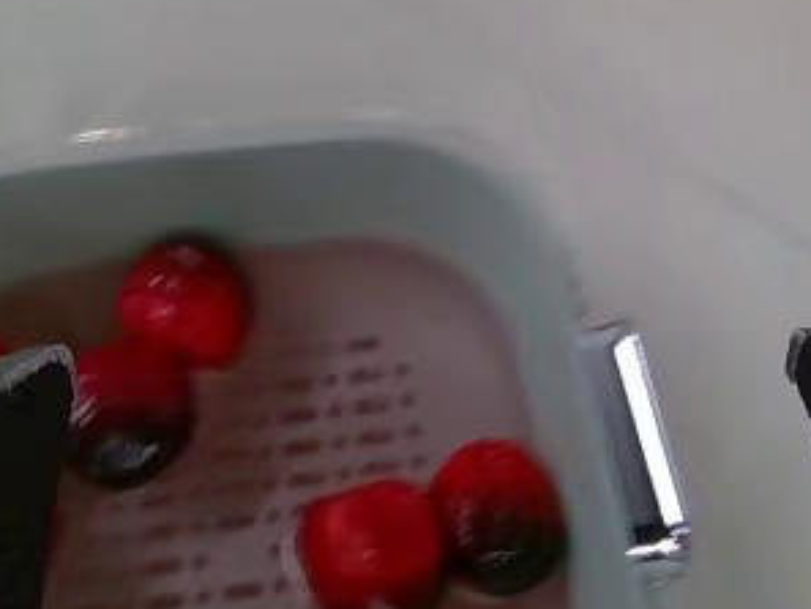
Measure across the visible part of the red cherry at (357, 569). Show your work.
Real span ≈ 2.8 cm
Edge pixels: (310, 585), (442, 541)
Apparent span = √((442 - 310)² + (585 - 541)²) = 139 px
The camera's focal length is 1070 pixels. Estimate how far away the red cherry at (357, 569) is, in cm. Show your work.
Depth = focal length · real span / apparent span = 1070 · 2.8 / 139 = 21.6 cm
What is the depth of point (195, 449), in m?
0.248
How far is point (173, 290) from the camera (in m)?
0.237
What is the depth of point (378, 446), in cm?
24.9
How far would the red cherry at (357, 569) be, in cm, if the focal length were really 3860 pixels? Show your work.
Depth = focal length · real span / apparent span = 3860 · 2.8 / 139 = 77.8 cm
